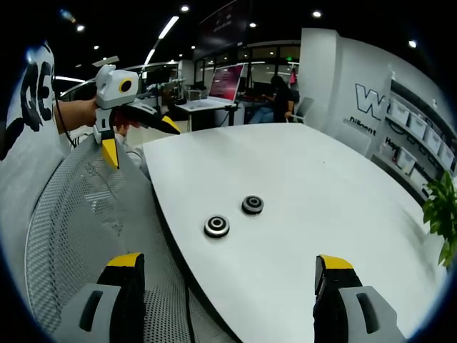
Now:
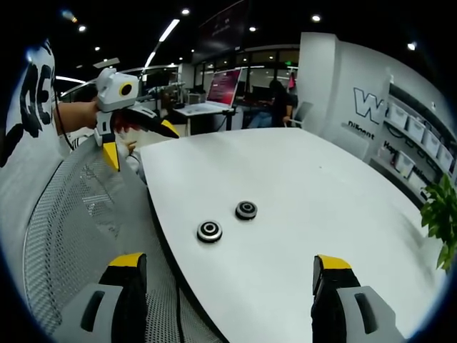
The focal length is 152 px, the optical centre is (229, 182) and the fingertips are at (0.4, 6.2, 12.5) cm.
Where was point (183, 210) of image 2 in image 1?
[189, 205]
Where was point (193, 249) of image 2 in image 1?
[200, 244]
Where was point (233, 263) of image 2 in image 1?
[241, 258]
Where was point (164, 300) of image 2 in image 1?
[170, 297]
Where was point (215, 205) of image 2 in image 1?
[220, 201]
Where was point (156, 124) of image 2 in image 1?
[157, 121]
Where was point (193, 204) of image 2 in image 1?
[198, 199]
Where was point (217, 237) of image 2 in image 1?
[224, 232]
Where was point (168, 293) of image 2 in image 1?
[175, 290]
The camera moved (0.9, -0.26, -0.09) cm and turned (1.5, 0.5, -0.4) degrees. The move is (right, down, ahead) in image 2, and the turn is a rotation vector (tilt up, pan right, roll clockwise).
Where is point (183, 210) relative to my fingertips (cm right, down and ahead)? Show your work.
Same point in image 1: (189, 205)
Lens distortion: small
Corrected for the turn = (189, 205) rotated by (-1.5, -0.5, 0.4) degrees = (187, 209)
Parallax in x = 187 - 183 = 4 px, too small to triangulate
Estimated depth ≈ 30.2 cm
Right of the camera ≈ -9.6 cm
Down from the camera ≈ 5.8 cm
Offset = (right, down, depth) - fingertips = (-9.6, 5.8, 30.2) - (0.4, 6.2, 12.5) = (-10.0, -0.4, 17.7) cm
Between the fingers? no
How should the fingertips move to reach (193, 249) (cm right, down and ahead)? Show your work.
Same point in image 1: (200, 244)
Lens distortion: small
Corrected for the turn = (200, 244) rotated by (-1.5, -0.5, 0.4) degrees = (198, 249)
Parallax in x = 198 - 193 = 5 px, too small to triangulate
Estimated depth ≈ 23.2 cm
Right of the camera ≈ -6.0 cm
Down from the camera ≈ 11.3 cm
Offset = (right, down, depth) - fingertips = (-6.0, 11.3, 23.2) - (0.4, 6.2, 12.5) = (-6.4, 5.1, 10.7) cm
Between the fingers? no
